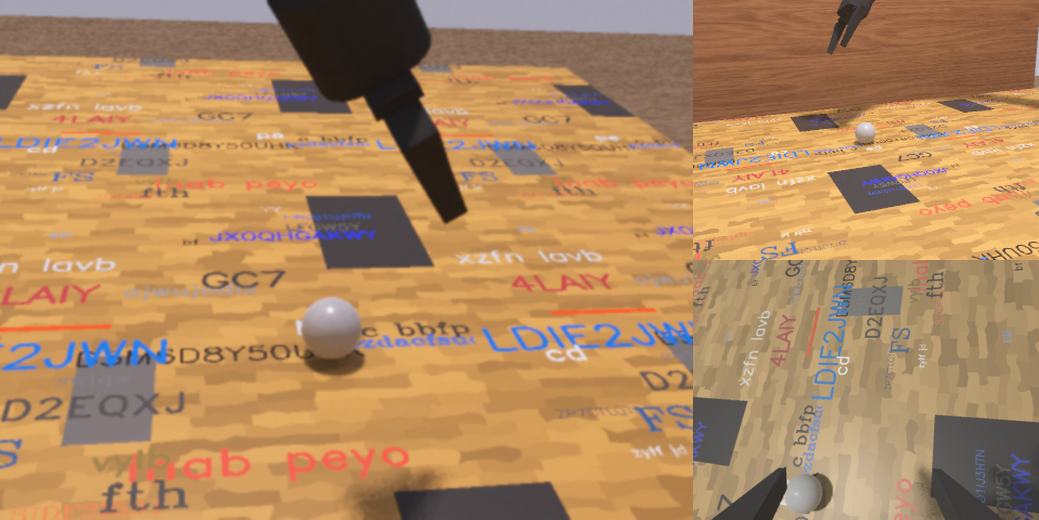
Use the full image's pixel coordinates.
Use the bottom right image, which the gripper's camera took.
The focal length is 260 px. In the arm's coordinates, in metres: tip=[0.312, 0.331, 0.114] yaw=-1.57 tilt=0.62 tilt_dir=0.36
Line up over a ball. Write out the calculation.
Ball: at (803, 494)
Spot straight below the gripper: (898, 482)
Error right in the picture ≈ -0.081 m
Error up in the picture ≈ -0.010 m
Picture right, in the arm's axes = (cos(yaw), sin(yaw)) = (cos(-1.57), sin(-1.57)) = (0.001, -1.000)
Picture up, in the arm's axes = (-sin(yaw), cos(yaw)) = (1.000, 0.001)
Move = error right · picture right + error up · picture up = -0.081 · (0.001, -1.000) + (-0.010) · (1.000, 0.001) = (-0.010, 0.081) m
Target = tip + move = (0.312, 0.331) + (-0.010, 0.081) = (0.302, 0.412) m
Distance to move = √((-0.010)² + 0.081²) = 0.082 m
Lined up before the move (within 0.02 m)? 0.082 ≥ 0.02, so no
